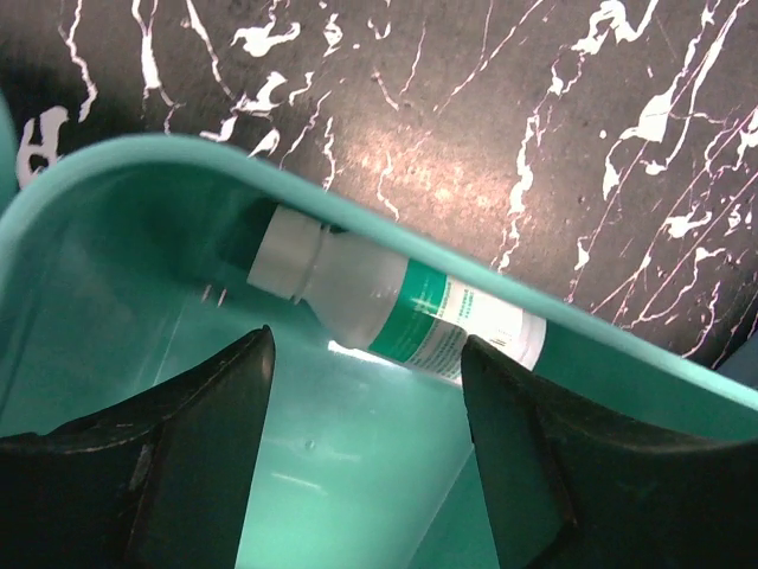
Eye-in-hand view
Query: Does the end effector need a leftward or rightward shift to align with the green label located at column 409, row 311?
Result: right
